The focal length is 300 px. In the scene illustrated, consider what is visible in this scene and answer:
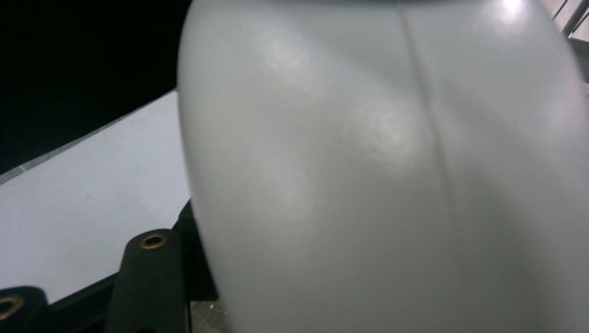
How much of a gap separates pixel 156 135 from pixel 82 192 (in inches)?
4.01

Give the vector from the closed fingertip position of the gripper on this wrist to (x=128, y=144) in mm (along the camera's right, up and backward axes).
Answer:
(-208, 32, -250)

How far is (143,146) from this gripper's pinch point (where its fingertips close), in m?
0.31

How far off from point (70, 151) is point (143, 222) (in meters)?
0.15

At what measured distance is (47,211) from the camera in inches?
11.72

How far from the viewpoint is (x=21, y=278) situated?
0.830 feet

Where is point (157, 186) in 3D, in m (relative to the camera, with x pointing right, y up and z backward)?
(-0.144, -0.022, -0.319)

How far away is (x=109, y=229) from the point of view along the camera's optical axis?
0.28 metres

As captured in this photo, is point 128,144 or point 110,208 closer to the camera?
point 110,208

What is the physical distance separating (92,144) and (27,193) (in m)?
0.08

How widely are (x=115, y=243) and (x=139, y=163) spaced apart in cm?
10.1

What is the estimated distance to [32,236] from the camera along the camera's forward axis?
27.9cm

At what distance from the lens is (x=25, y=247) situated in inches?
10.70

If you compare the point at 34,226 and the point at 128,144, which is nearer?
the point at 34,226

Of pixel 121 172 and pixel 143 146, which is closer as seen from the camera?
pixel 121 172

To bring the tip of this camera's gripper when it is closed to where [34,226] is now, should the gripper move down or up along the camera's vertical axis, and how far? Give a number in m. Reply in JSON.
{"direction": "down", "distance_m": 0.052}

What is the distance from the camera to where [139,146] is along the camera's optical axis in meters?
0.36

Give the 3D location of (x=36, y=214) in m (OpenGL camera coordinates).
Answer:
(-0.253, -0.048, -0.295)

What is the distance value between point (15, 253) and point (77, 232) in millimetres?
49

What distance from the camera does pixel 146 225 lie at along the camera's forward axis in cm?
28.7

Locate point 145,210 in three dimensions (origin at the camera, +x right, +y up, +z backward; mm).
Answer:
(-148, -44, -299)

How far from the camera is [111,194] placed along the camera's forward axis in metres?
0.31

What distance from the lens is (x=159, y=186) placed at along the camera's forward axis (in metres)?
0.32

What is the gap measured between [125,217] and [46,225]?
0.07 metres
